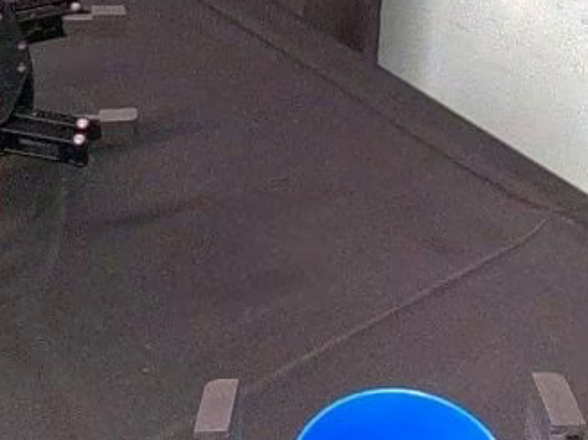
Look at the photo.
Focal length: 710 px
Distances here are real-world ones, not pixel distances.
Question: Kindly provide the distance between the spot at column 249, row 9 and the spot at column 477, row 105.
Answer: About 13.9 inches.

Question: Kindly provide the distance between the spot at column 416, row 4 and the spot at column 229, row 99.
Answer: About 18.8 inches.

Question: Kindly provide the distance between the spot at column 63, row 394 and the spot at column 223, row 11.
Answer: About 18.5 inches.

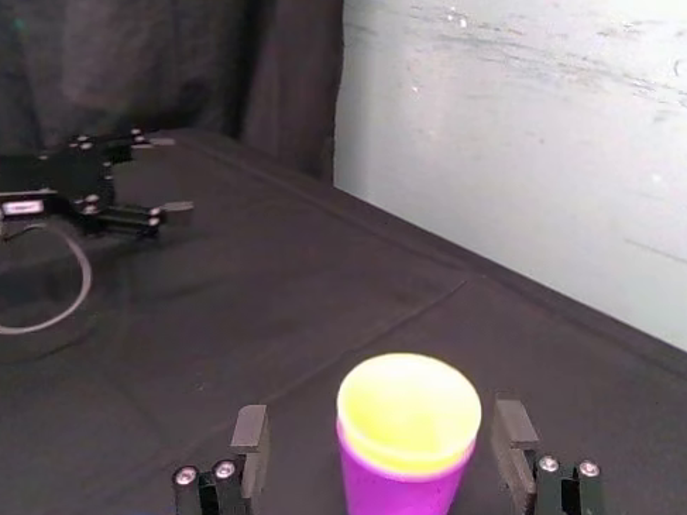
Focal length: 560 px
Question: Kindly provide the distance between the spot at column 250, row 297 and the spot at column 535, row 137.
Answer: About 19.0 inches.

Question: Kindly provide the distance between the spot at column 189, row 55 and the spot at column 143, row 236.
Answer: About 20.0 inches.

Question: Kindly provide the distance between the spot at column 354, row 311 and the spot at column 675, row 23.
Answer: About 18.7 inches.

